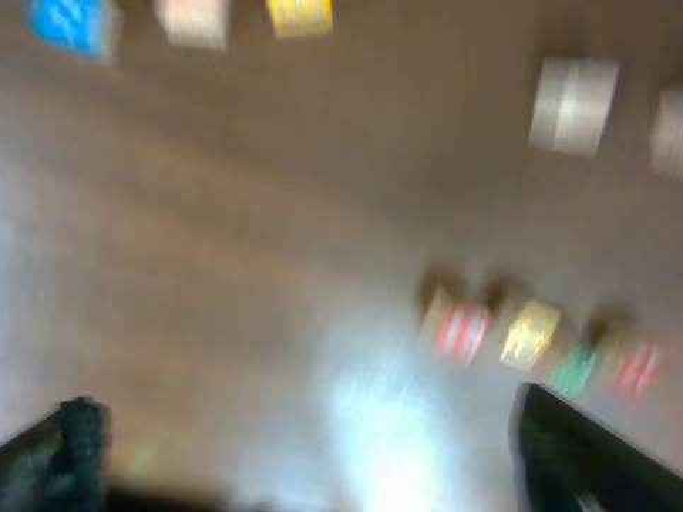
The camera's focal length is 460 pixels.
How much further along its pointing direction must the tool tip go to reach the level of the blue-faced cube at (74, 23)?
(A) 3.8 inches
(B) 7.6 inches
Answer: (B)
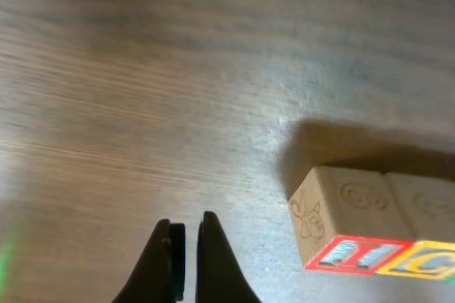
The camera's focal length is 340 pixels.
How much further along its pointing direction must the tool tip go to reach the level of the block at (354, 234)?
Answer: 0.5 inches.
